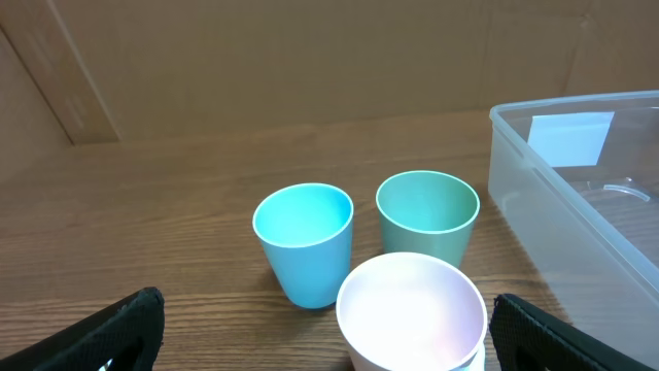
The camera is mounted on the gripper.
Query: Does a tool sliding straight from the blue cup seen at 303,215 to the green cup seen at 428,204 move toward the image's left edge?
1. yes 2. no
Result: 2
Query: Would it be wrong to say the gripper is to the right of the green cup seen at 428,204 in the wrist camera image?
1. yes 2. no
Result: 1
